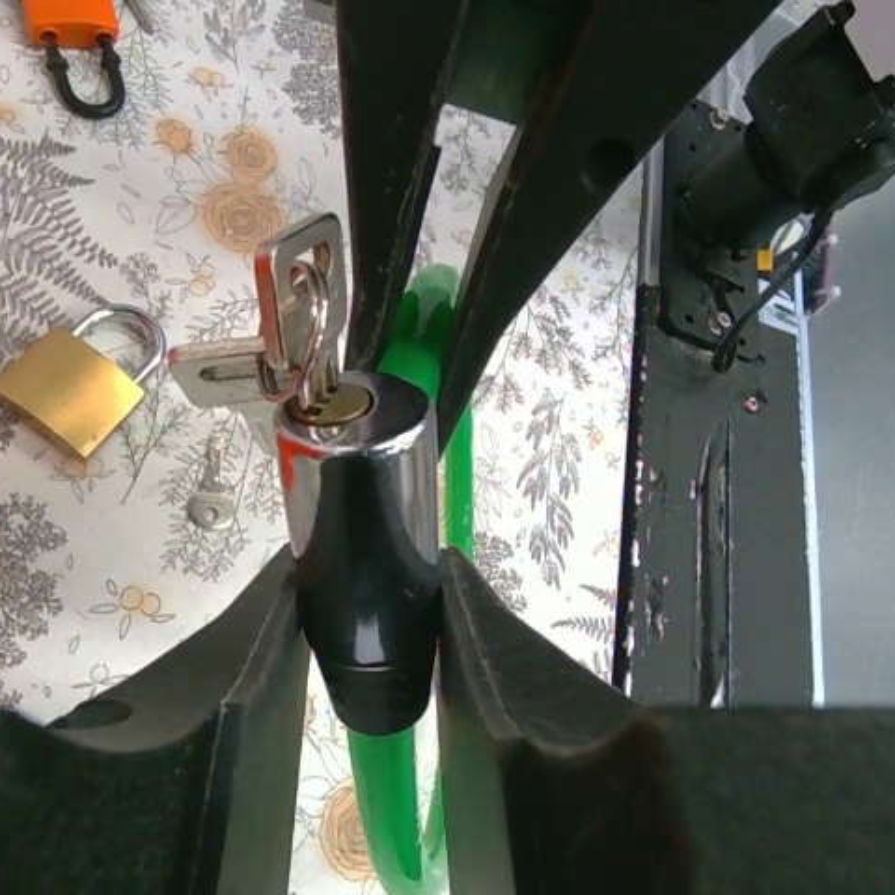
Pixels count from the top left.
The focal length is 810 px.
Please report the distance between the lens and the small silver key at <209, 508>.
34.9cm.
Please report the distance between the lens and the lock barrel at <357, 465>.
9.7cm.
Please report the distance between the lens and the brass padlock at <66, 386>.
32.5cm.
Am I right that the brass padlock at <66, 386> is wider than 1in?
Yes.
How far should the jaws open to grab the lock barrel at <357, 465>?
2.0cm.
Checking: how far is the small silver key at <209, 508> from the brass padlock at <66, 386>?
7.7cm.
